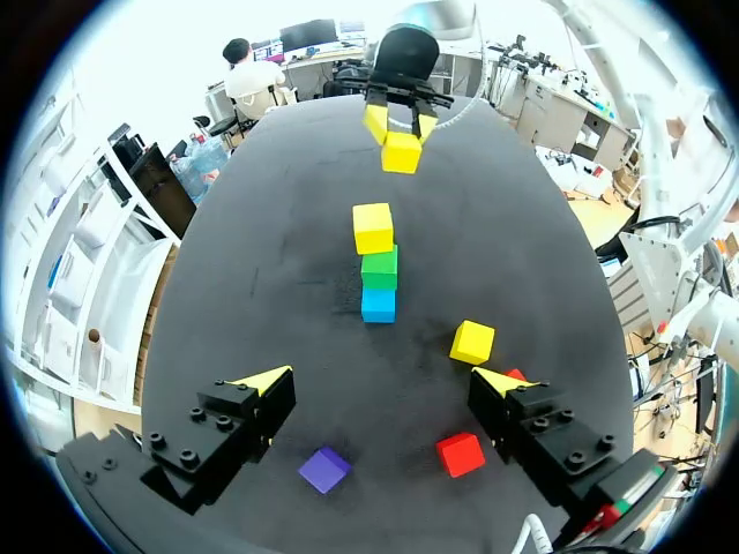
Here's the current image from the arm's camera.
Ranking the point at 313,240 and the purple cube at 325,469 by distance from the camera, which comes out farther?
the point at 313,240
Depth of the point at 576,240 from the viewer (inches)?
11.4 in
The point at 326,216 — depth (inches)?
12.4 in
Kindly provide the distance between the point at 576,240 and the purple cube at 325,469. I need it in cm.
43.8 cm
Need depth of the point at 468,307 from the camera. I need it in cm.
24.6 cm
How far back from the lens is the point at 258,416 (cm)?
6.6 cm
